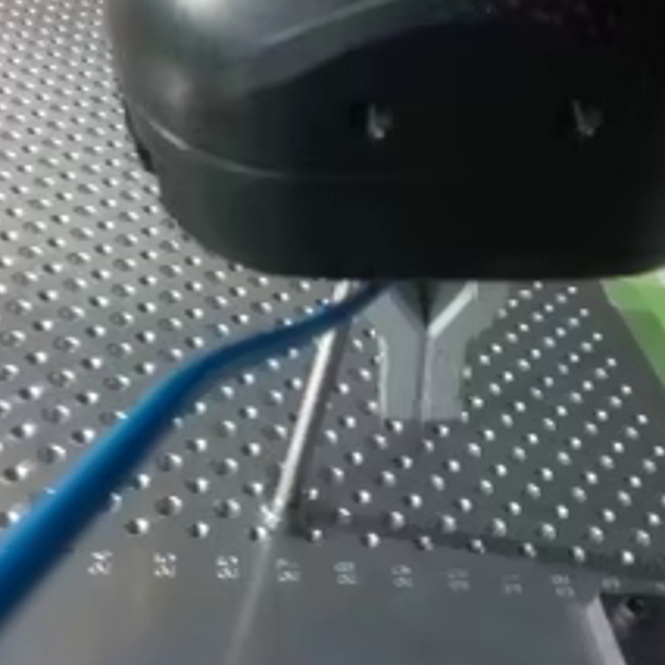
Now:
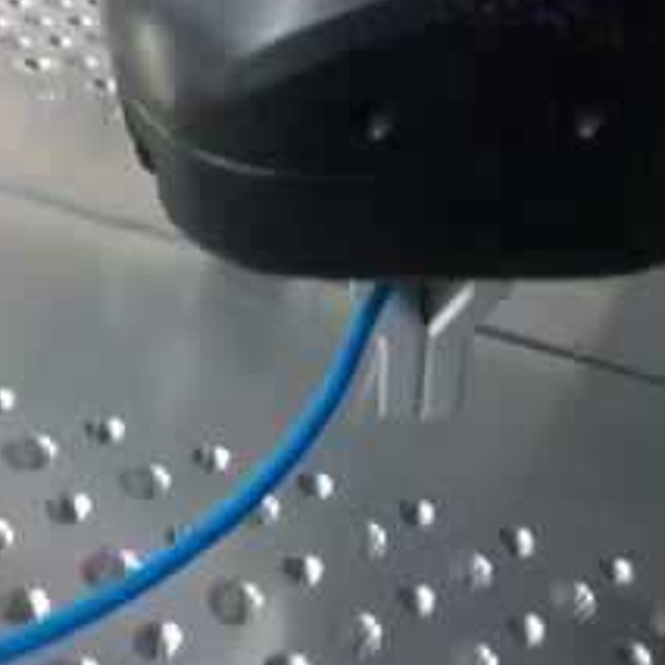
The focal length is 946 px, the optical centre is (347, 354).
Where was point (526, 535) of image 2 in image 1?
out of view
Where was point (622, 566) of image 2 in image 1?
out of view
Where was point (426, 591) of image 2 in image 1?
out of view
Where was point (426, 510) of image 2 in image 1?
out of view
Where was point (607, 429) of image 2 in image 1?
out of view
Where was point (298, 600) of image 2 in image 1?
out of view
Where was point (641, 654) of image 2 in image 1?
out of view
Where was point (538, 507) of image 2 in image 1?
out of view
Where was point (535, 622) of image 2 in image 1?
out of view
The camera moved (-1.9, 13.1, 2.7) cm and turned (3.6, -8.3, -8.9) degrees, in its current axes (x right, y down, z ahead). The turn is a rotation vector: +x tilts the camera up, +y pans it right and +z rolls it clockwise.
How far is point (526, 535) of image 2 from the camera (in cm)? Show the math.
In image 1: out of view, so can't triangulate
Estimated depth: about 18.3 cm
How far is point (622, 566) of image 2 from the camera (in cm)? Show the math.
In image 1: out of view, so can't triangulate
Estimated depth: about 18.4 cm
